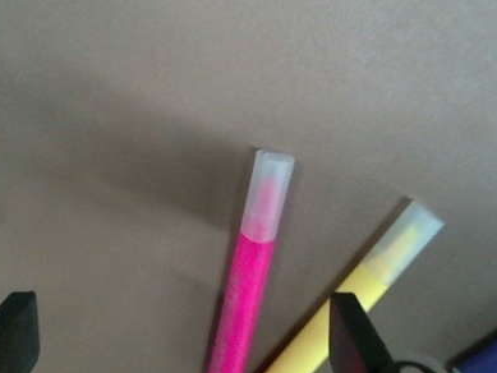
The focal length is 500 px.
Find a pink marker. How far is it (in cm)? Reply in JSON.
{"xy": [245, 312], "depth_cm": 21.1}
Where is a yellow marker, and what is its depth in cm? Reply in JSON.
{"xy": [303, 359], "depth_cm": 21.9}
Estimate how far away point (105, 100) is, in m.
0.196
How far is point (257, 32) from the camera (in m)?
0.187
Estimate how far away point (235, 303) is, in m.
0.210
